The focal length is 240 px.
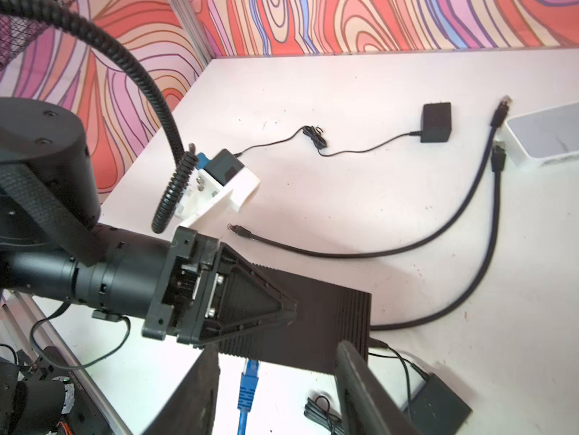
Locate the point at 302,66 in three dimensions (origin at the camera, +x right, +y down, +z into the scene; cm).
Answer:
(2.7, -32.1, 55.6)

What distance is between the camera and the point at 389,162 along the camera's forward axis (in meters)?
0.376

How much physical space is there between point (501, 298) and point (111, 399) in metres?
0.499

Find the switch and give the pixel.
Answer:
(571,131)

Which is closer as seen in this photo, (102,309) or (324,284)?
(102,309)

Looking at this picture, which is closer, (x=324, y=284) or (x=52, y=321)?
(x=324, y=284)

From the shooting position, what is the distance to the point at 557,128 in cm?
31.1

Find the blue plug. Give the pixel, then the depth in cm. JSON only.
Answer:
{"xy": [248, 380], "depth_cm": 18.4}

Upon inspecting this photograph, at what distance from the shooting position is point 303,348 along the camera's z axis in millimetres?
191

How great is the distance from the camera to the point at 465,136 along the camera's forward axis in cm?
36.3

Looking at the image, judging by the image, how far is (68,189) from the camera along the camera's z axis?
0.411 feet

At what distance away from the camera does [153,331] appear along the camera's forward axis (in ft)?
0.439

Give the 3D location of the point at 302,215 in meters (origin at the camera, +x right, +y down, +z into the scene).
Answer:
(0.018, -0.003, 0.376)

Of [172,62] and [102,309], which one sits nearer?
[102,309]

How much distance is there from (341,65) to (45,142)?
20.90 inches

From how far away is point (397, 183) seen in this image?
0.357 meters

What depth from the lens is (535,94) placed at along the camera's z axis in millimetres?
364

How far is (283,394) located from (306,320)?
13.7 centimetres

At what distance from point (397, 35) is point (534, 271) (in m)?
0.451
